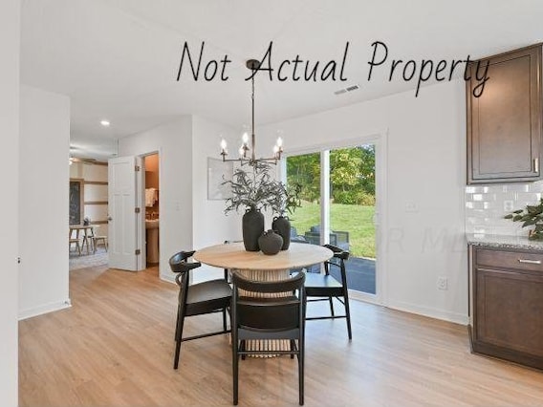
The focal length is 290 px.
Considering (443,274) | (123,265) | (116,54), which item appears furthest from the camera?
(123,265)

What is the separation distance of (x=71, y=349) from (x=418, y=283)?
3.27 m

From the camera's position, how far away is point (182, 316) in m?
2.05

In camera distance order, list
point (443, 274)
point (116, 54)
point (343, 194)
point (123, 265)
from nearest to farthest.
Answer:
point (116, 54) → point (443, 274) → point (343, 194) → point (123, 265)

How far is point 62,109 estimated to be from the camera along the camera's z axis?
320 cm

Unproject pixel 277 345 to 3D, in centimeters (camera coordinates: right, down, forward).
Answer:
(5, 113, 228)

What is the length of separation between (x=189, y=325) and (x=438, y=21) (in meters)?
3.19

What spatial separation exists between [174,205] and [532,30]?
415cm

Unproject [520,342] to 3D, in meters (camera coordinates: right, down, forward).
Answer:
(1.76, 0.98, 2.06)

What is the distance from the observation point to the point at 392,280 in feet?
10.6

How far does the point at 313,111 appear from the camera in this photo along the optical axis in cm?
376

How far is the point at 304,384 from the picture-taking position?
1.86 m

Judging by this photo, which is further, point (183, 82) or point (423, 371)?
point (183, 82)

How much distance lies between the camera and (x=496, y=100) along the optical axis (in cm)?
242

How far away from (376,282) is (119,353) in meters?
2.68

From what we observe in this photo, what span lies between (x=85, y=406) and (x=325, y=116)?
11.8 ft

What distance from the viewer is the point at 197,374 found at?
1.98m

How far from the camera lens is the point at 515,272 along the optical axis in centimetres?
209

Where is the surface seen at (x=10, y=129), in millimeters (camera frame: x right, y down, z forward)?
(-961, -273, 1047)

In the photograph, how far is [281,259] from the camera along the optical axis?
201 centimetres

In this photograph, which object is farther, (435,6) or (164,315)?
(164,315)

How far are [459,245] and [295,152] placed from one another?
2245 millimetres

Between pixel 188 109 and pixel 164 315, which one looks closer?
pixel 164 315
